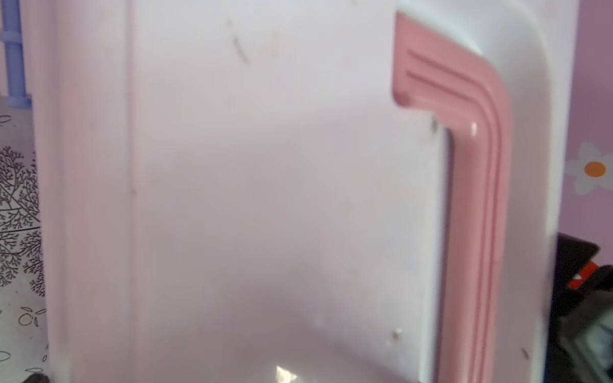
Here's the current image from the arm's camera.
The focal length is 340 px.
Please give distance of the point at (608, 186) from the point at (400, 82).
[A] 117 millimetres [B] 536 millimetres [C] 1148 millimetres [D] 251 millimetres

B

If you measured straight from the point at (493, 188) to the point at (448, 90) with a ruler, what would you get?
[A] 7 millimetres [B] 65 millimetres [C] 14 millimetres [D] 31 millimetres

D

Estimate the distance from the camera to the point at (448, 90).
[A] 404 millimetres [B] 39 millimetres [C] 86 millimetres [D] 186 millimetres

C

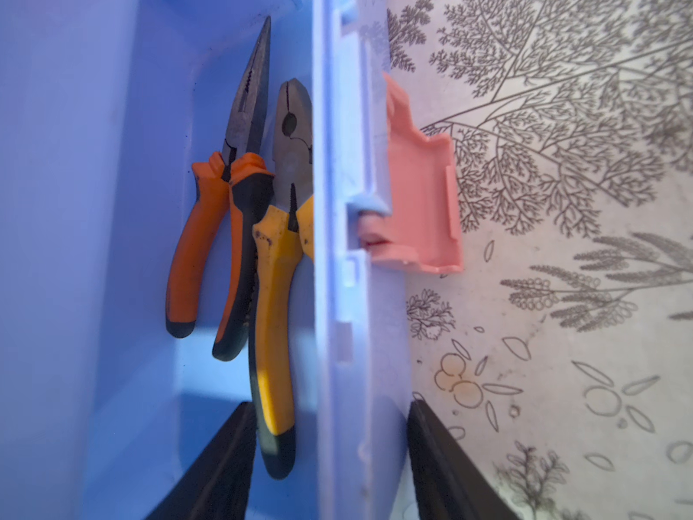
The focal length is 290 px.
Please give distance of the point at (573, 429) from the point at (221, 354).
[A] 91 millimetres [B] 45 millimetres [C] 128 millimetres [D] 64 millimetres

C

If you measured straight from the point at (618, 153) to the point at (453, 111) with a ruler, what would you get?
[A] 28 millimetres [B] 55 millimetres [C] 14 millimetres [D] 109 millimetres

B

Estimate the distance from the camera to the point at (618, 153).
[A] 96 millimetres [B] 53 millimetres

A

